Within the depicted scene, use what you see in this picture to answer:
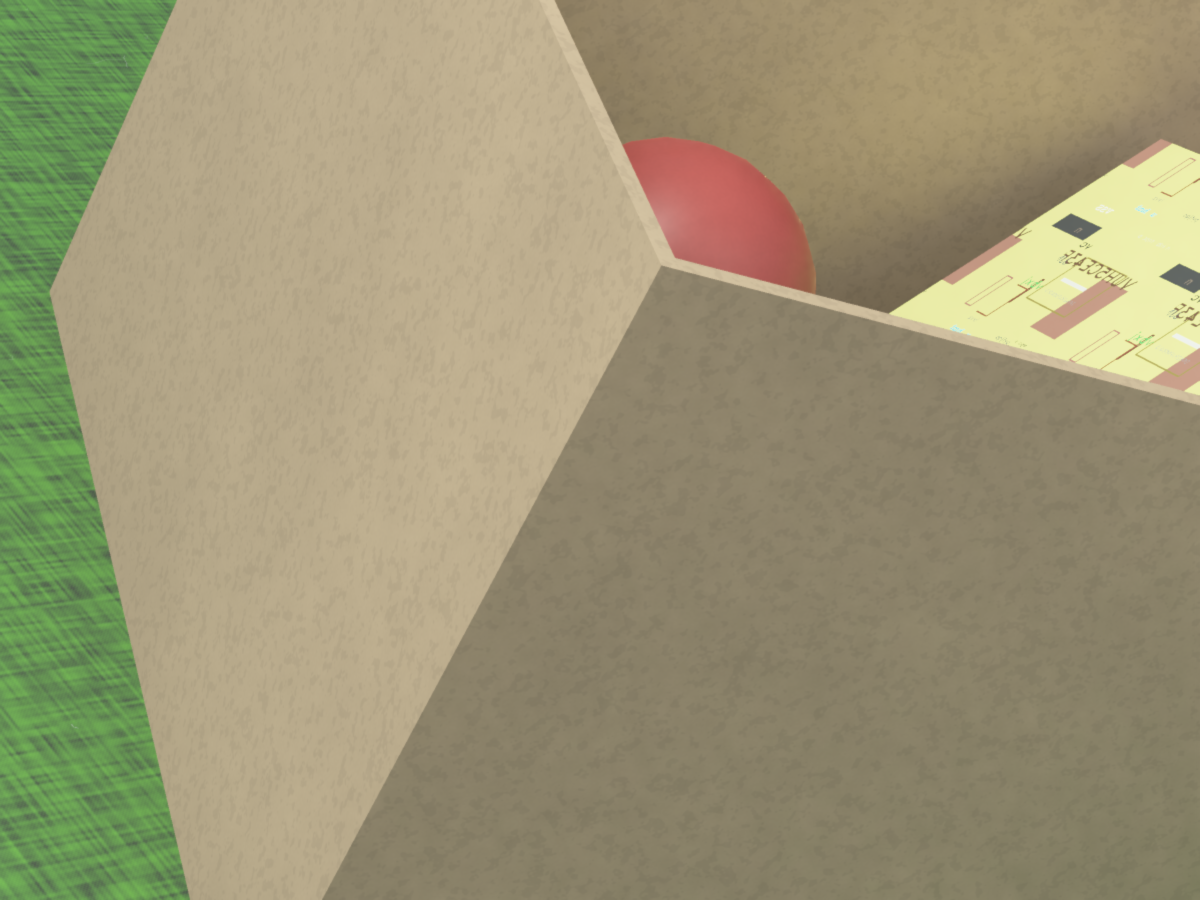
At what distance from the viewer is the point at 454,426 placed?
761 millimetres

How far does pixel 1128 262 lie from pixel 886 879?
0.857 ft

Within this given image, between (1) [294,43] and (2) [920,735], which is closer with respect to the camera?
(2) [920,735]

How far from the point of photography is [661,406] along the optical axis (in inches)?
28.08

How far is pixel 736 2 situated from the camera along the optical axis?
1.018 meters

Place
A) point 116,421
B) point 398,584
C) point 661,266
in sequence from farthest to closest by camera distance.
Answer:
1. point 116,421
2. point 398,584
3. point 661,266

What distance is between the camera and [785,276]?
84.0 centimetres

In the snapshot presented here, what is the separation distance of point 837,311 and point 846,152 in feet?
1.167

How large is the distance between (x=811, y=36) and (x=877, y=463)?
1.046ft

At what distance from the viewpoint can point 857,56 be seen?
3.411 feet

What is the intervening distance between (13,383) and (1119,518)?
344 mm

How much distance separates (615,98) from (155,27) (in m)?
0.220

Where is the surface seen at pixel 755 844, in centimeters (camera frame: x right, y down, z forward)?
(3.4, 8.6, 79.4)

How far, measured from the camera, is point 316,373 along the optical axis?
2.741 feet

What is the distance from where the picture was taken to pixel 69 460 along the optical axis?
3.153 feet

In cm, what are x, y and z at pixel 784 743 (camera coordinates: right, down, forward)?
(3.9, 6.2, 77.8)

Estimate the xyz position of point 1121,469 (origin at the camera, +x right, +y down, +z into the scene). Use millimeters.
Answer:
(108, 4, 754)

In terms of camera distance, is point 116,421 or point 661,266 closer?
point 661,266

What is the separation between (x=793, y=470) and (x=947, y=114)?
34.9 cm

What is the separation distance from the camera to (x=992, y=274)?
1044mm

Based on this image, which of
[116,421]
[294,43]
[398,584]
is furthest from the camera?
[116,421]

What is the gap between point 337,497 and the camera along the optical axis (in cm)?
80.9
